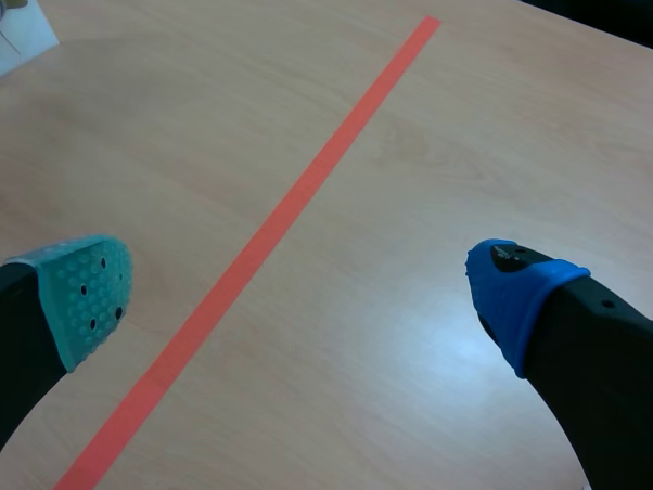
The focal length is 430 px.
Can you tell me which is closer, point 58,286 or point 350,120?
point 58,286

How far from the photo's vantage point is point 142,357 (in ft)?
0.98

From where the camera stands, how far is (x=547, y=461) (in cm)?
27.9

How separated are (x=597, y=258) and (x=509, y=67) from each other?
0.762ft

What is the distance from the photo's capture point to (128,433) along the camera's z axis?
0.906 feet

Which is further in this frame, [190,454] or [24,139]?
[24,139]

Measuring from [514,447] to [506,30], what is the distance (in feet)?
1.46

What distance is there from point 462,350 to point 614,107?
32.5 centimetres

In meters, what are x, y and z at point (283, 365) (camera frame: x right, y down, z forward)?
(-0.030, 0.085, 0.300)

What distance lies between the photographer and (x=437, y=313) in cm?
32.3

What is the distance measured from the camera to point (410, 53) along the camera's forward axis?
45.6cm

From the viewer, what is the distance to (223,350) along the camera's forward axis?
30.3 cm

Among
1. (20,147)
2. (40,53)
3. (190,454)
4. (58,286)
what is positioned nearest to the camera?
(58,286)

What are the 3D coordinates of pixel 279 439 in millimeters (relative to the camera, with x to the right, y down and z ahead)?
(-31, 128, 279)

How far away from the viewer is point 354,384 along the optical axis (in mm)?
297

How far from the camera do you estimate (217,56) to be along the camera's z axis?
0.44 m

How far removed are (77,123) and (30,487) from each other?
0.967 ft

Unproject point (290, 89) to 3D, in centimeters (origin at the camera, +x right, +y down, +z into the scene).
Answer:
(-3.6, -15.5, 42.3)

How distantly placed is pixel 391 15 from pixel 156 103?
0.28 m

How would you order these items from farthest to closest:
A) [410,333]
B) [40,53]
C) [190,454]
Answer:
[40,53], [410,333], [190,454]

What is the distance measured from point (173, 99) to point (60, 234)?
6.42 inches

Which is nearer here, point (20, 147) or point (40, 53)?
point (20, 147)

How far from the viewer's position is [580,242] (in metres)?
0.36
